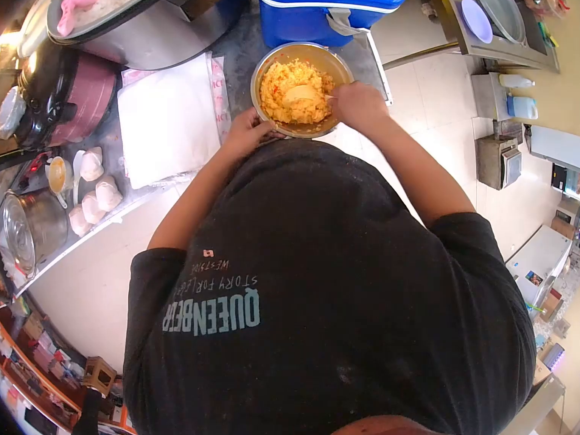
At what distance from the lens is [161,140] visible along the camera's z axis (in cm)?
46.8

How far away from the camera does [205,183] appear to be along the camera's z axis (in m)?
0.37

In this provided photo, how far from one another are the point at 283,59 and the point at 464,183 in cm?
198.6

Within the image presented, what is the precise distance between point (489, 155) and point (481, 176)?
28.7cm

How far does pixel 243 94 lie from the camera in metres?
0.47

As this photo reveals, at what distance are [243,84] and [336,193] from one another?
0.39 meters

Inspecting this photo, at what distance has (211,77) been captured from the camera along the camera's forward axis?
0.45 m

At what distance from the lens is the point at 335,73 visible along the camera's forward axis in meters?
0.45

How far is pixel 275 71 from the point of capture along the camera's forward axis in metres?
0.44

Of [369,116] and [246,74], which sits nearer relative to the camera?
[369,116]

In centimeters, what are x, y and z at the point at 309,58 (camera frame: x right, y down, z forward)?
(3.8, -37.2, 45.4)

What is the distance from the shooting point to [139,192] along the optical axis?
0.49 meters

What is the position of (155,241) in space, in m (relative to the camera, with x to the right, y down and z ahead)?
(-0.229, 0.040, 0.346)

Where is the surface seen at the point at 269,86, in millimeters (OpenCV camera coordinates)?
(-50, -278, 440)

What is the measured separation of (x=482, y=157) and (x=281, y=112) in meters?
2.06

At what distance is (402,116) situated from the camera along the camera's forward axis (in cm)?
139.0

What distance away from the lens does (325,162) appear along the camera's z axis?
27.9 cm

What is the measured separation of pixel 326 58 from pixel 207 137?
0.32 meters

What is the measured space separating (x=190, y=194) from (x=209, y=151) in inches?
6.32
